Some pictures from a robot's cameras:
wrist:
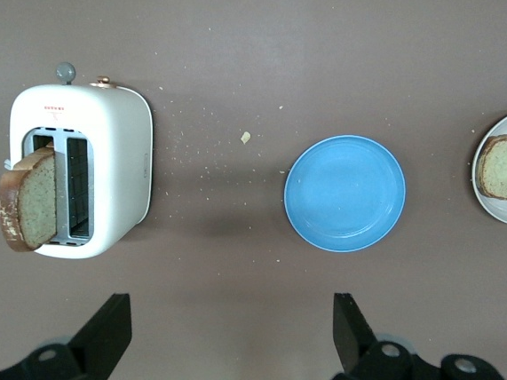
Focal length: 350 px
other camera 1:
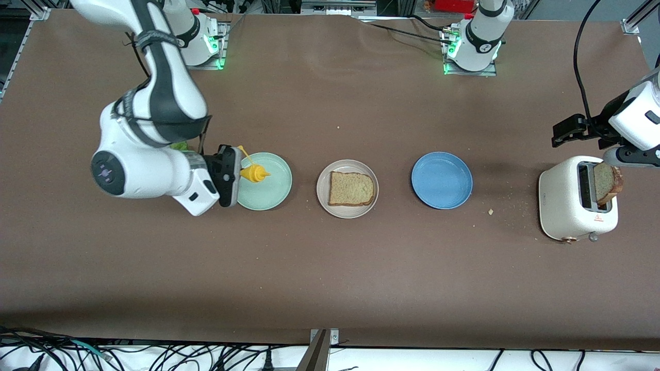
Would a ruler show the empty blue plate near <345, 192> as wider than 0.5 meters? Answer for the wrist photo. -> no
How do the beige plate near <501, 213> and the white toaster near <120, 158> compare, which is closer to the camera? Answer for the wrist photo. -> the white toaster
